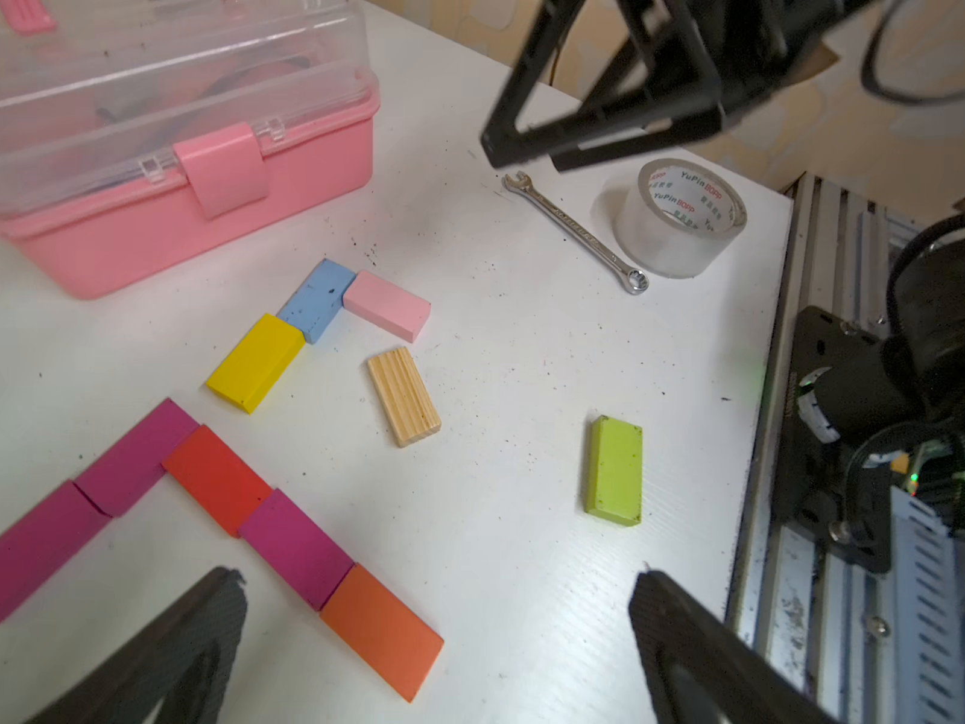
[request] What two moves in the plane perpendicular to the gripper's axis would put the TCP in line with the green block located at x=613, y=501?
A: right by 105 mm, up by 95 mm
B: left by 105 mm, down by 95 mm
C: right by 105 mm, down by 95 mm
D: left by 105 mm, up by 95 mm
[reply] C: right by 105 mm, down by 95 mm
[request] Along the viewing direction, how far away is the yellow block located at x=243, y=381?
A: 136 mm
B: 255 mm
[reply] B: 255 mm
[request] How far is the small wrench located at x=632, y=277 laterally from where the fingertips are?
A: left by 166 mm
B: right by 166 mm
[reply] B: right by 166 mm
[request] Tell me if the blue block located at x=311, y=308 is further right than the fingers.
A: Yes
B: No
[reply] B: No
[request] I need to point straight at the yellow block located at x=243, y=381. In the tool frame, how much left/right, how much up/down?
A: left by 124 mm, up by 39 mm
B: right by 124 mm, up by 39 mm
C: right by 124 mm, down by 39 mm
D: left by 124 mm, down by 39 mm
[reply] D: left by 124 mm, down by 39 mm
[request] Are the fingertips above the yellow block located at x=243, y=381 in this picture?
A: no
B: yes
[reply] A: no
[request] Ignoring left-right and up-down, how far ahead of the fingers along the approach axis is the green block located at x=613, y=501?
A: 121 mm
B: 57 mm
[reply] A: 121 mm
